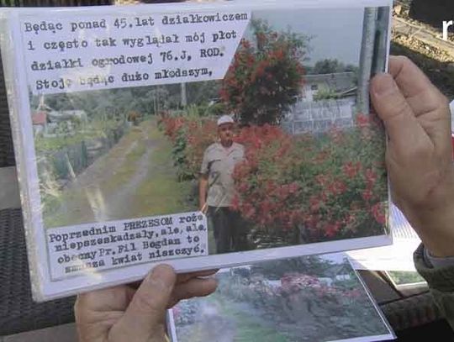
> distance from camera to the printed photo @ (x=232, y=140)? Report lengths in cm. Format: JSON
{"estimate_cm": 78.7}
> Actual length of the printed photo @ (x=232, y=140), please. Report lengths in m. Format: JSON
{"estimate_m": 0.260}
